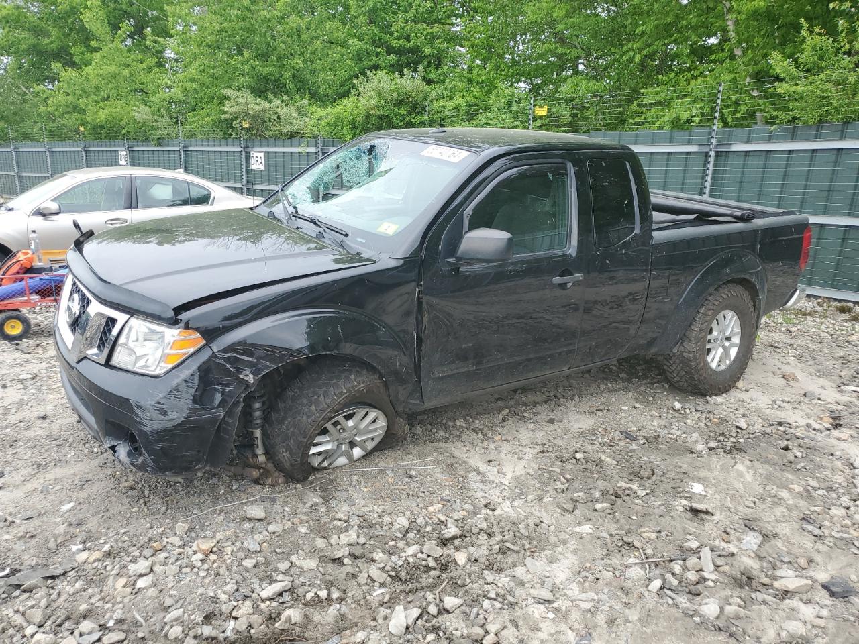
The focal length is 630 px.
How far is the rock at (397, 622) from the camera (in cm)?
257.4
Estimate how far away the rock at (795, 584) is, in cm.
292.0
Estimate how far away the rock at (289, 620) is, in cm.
256.8
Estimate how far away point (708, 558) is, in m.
3.049
